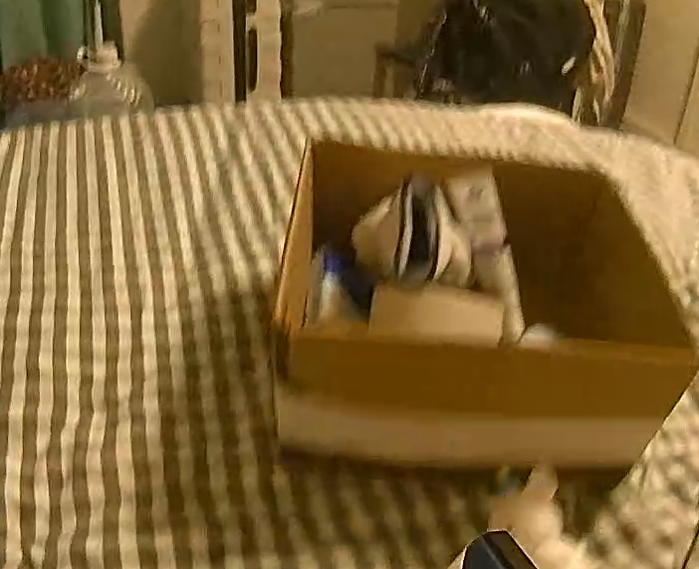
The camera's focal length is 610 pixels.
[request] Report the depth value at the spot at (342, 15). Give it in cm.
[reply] 193.7 cm.
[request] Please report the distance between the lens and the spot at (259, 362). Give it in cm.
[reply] 39.2 cm.
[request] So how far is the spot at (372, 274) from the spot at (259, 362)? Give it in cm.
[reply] 9.3 cm.
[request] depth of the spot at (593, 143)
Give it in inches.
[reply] 28.3 in.
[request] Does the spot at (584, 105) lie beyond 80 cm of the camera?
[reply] Yes.
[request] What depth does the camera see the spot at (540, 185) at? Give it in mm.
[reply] 421 mm.
